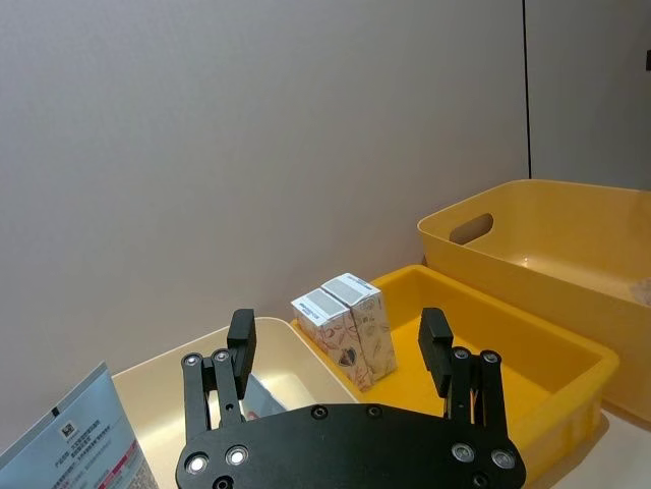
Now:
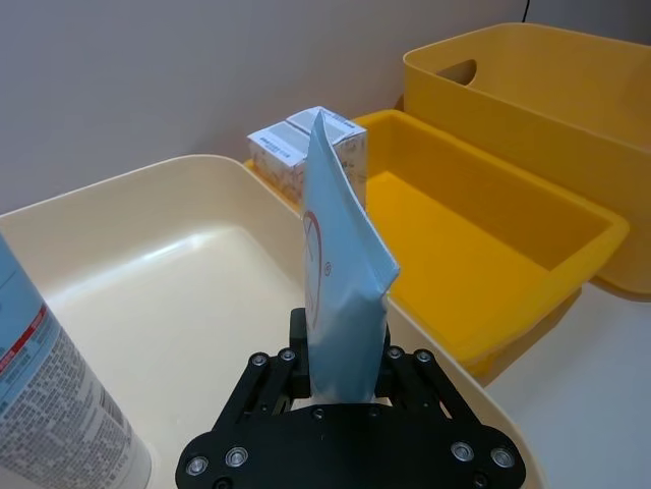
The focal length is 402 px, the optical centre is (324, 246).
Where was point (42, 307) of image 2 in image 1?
[133, 441]
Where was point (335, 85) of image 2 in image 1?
[364, 251]
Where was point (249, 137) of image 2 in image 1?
[292, 302]
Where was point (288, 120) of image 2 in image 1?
[322, 287]
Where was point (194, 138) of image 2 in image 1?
[255, 304]
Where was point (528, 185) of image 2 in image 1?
[528, 325]
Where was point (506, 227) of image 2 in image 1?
[523, 363]
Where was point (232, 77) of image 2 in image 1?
[281, 259]
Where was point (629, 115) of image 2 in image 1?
[641, 247]
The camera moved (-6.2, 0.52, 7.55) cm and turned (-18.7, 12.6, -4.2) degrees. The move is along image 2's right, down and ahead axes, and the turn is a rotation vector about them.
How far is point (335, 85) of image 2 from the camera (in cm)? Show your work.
Match in image 1: (364, 251)
Lens distortion: small
Without the rotation = (364, 251) rotated by (18.7, -12.6, 4.2) degrees = (279, 115)
Shift in x = 279 − 335 = -56 px
Pixels from centre = 279 − 324 = -45 px
Depth = (focal length × move right − pixels from centre × move ahead) ÷ shift = (402 × (-6.2) − (-45) × 7.55) ÷ (-56) = (-2492.4 − (-339.75)) ÷ (-56) = -2152.65 ÷ (-56) = 38.4 cm
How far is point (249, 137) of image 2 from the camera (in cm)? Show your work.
Match in image 1: (292, 302)
Lens distortion: small
Without the rotation = (292, 302) rotated by (18.7, -12.6, 4.2) degrees = (199, 163)
Shift in x = 199 − 249 = -50 px
Pixels from centre = 199 − 324 = -125 px
Depth = (focal length × move right − pixels from centre × move ahead) ÷ shift = (402 × (-6.2) − (-125) × 7.55) ÷ (-50) = (-2492.4 − (-943.75)) ÷ (-50) = -1548.65 ÷ (-50) = 31.0 cm
